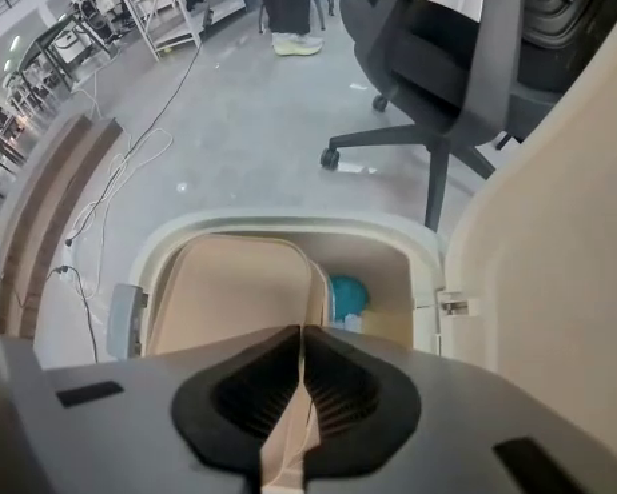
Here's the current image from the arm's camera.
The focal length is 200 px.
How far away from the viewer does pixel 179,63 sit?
About 108.7 centimeters.
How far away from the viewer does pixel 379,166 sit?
About 60.8 centimeters.
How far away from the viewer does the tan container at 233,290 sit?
About 14.1 centimeters.
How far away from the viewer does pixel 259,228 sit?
About 15.6 centimeters.
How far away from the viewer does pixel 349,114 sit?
About 69.7 centimeters.
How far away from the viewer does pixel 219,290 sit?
About 14.1 centimeters.
